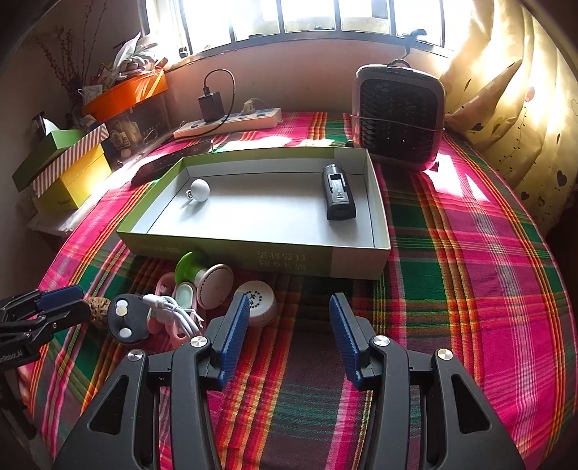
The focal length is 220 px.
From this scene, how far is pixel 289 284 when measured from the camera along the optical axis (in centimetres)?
16.1

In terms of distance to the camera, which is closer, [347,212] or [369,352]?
[369,352]

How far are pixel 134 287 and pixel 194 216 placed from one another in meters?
0.100

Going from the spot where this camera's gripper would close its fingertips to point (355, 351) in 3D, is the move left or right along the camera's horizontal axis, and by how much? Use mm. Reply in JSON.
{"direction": "right", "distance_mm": 24}

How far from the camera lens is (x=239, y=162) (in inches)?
10.24

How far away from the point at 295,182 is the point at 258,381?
202mm

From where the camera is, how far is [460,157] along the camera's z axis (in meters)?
0.284

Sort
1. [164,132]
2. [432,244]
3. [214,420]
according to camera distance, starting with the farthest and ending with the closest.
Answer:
[164,132] → [432,244] → [214,420]

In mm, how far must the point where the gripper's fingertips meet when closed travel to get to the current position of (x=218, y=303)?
54

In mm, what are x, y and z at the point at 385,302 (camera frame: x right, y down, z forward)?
(69, 41, 141)

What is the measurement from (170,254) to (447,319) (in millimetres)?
229

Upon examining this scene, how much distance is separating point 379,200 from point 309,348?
119mm

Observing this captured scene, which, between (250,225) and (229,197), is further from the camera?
(229,197)

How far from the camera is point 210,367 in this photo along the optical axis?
6.8 centimetres

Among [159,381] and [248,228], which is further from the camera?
[248,228]

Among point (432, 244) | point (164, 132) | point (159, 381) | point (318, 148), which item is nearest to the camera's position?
point (159, 381)

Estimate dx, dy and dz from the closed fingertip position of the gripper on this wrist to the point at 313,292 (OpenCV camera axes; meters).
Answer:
(0.017, -0.001, 0.025)

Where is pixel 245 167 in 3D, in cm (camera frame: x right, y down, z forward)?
(-5.2, -9.4, 26.4)

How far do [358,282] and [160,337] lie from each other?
155 mm

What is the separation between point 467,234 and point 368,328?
0.580 feet

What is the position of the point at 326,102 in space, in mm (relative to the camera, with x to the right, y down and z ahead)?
(98, -355, 476)

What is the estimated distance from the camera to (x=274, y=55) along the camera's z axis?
413 mm

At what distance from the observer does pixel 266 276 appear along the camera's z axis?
0.168m

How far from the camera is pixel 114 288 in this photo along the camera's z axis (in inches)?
6.83

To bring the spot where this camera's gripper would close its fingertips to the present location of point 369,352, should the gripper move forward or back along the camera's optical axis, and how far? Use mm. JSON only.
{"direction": "back", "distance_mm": 58}

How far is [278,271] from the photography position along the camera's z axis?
164 mm

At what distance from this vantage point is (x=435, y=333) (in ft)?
0.388
